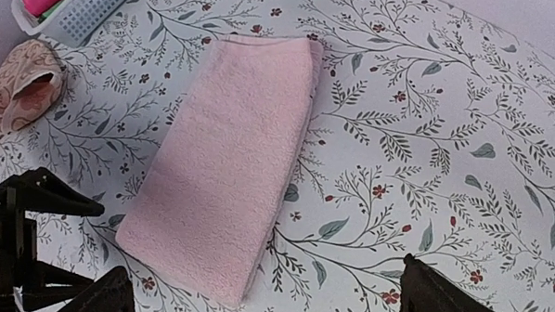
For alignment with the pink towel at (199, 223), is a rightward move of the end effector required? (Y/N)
N
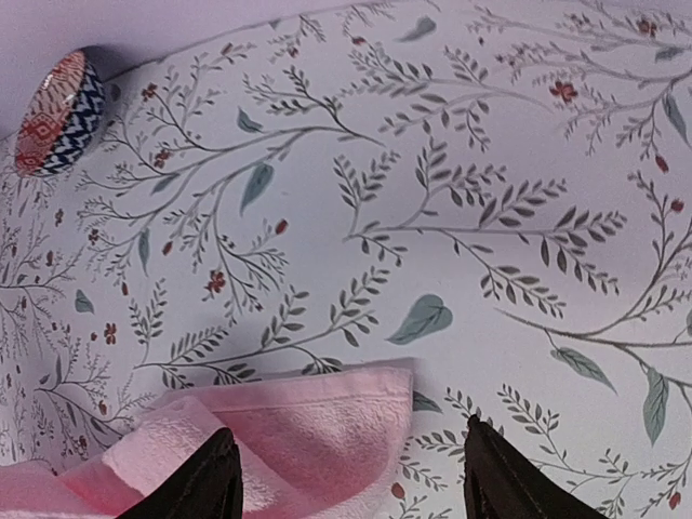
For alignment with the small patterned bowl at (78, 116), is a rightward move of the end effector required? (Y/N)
N
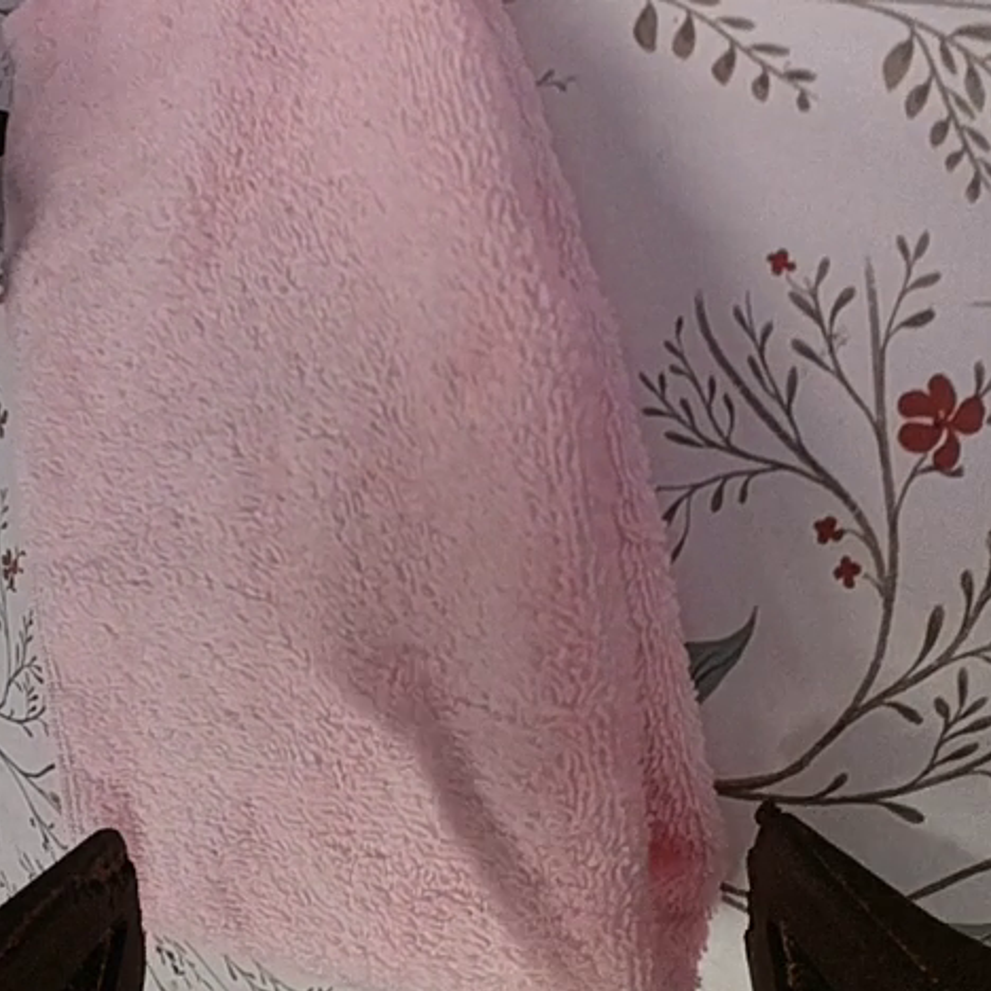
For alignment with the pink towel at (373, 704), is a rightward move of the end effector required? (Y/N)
N
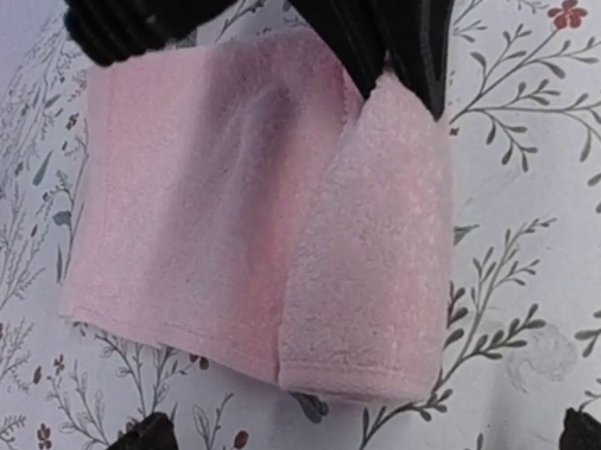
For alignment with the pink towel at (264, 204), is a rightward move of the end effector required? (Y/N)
N
